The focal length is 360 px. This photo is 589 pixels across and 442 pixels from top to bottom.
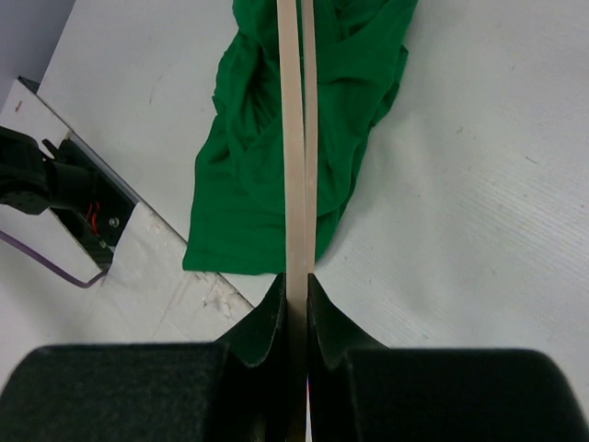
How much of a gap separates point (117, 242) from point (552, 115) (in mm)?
519

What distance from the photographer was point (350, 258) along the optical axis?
1.195ft

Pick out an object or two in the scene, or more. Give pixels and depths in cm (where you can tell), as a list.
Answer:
- hanger (296, 138)
- green shirt (267, 166): 36.5 cm

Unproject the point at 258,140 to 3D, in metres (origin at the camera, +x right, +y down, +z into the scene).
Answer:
(-0.044, -0.088, 0.369)

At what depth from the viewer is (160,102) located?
0.491 meters

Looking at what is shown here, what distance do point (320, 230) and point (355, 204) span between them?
4.6cm

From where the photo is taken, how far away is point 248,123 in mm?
373

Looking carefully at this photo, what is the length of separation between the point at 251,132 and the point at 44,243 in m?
0.434

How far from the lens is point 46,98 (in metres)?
0.607

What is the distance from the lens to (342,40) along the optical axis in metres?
0.311

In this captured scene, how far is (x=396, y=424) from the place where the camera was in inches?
1.17

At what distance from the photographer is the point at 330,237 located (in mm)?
350

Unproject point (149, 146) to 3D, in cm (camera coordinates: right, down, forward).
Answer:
(-20.9, -11.0, 49.5)

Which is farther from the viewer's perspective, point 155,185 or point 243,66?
point 155,185

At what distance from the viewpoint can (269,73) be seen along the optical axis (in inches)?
15.19

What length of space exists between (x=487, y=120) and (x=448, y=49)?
78mm

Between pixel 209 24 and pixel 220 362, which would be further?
pixel 209 24
